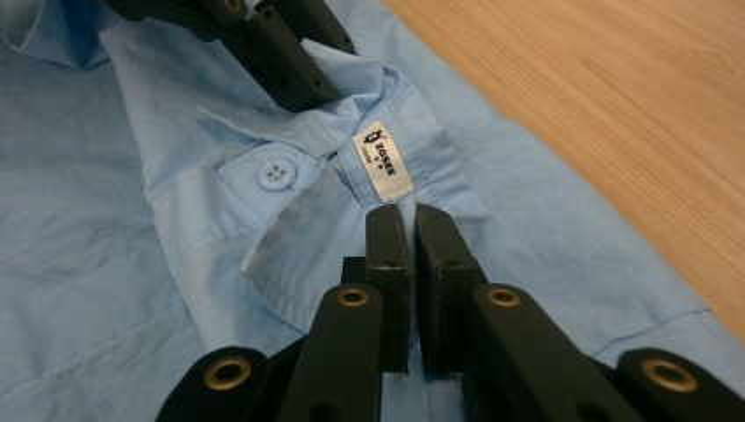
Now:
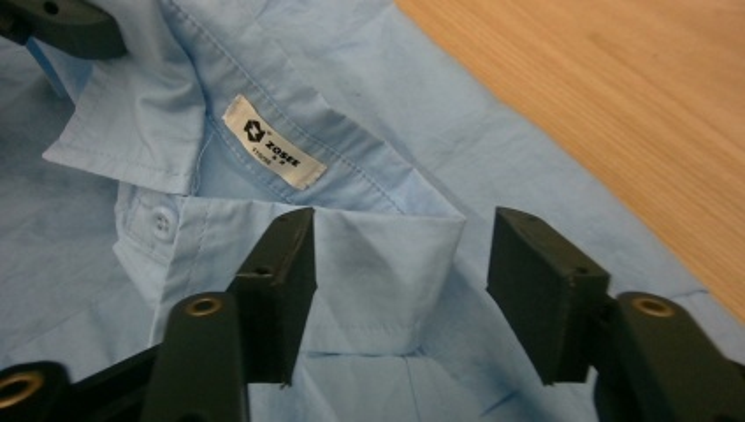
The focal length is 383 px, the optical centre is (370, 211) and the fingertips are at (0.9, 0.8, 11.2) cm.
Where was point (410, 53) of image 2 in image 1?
[411, 59]
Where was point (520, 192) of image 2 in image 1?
[525, 204]
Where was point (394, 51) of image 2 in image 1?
[396, 62]
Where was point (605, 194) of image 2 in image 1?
[609, 209]
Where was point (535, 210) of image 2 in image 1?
[540, 221]
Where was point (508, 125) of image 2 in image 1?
[512, 136]
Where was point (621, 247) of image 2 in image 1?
[627, 262]
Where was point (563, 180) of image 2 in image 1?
[568, 193]
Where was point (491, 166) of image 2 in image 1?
[495, 176]
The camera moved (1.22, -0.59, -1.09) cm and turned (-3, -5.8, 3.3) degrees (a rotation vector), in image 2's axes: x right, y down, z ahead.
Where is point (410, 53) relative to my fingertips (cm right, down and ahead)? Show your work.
In image 1: (411, 59)
Lens distortion: small
Without the rotation = (411, 59) rotated by (3, 5.8, -3.3) degrees = (442, 29)
Parallax in x = 442 - 410 = 32 px
Pixels from centre = 442 - 370 = 72 px
Depth = (focal length * move right - pixels from centre * move ahead) / parallax = (383 * 1.22 - 72 * (-1.09)) / 32 = (467.26 - (-78.48)) / 32 = 545.74 / 32 = 17.1 cm
Right of the camera = (x - centre x) * depth / focal length = (410 - 370) * 17.1 / 383 = 1.8 cm
Down from the camera = (y - centre y) * depth / focal length = (53 - 211) * 17.1 / 383 = -7.1 cm
From the fingertips = (right, down, depth) - fingertips = (1.8, -7.1, 17.1) - (0.9, 0.8, 11.2) = (0.9, -7.9, 5.9) cm
Between the fingers? no
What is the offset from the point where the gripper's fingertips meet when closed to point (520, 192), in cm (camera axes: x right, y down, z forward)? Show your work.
In image 1: (525, 204)
Lens distortion: small
Without the rotation = (525, 204) rotated by (3, 5.8, -3.3) degrees = (571, 173)
Parallax in x = 571 - 520 = 51 px
Pixels from centre = 571 - 370 = 201 px
Depth = (focal length * move right - pixels from centre * move ahead) / parallax = (383 * 1.22 - 201 * (-1.09)) / 51 = (467.26 - (-219.09)) / 51 = 686.35 / 51 = 13.5 cm
Right of the camera = (x - centre x) * depth / focal length = (520 - 370) * 13.5 / 383 = 5.3 cm
Down from the camera = (y - centre y) * depth / focal length = (192 - 211) * 13.5 / 383 = -0.7 cm
From the fingertips = (right, down, depth) - fingertips = (5.3, -0.7, 13.5) - (0.9, 0.8, 11.2) = (4.4, -1.5, 2.3) cm
Between the fingers? no
